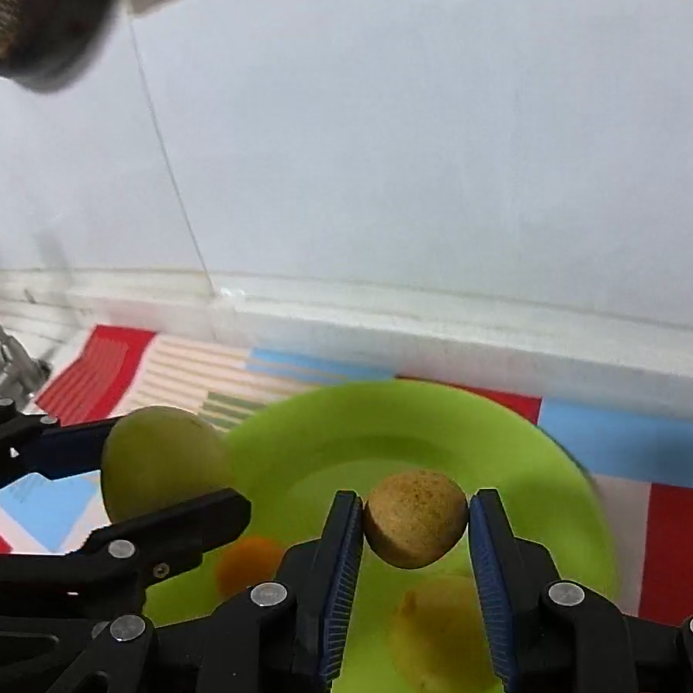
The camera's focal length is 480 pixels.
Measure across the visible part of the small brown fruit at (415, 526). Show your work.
True size ≈ 2.6 cm
Edge pixels: (415, 468), (415, 568)
Size in the image = 568 - 468 = 100 px
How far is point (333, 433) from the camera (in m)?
0.254
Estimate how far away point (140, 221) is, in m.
0.293
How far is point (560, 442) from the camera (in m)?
0.239
